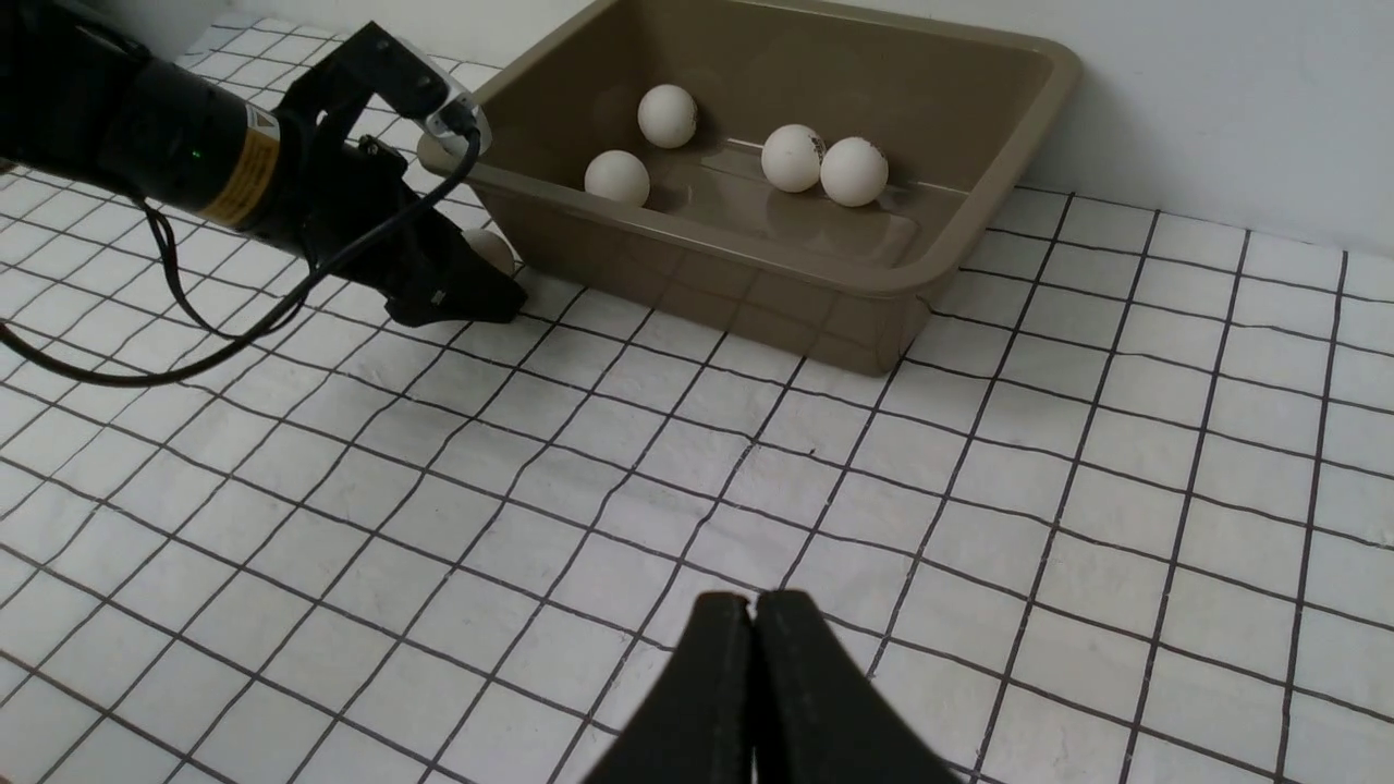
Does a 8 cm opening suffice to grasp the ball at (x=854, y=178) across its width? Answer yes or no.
yes
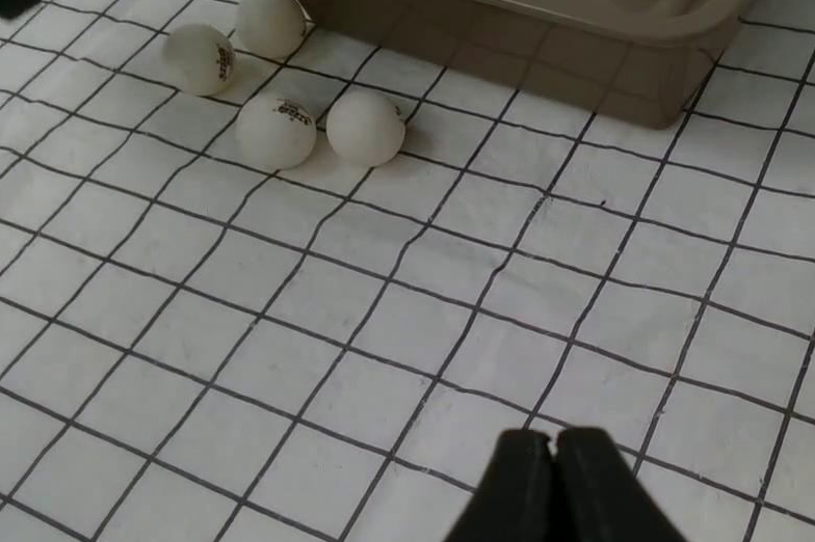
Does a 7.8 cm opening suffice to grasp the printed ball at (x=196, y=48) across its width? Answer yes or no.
yes
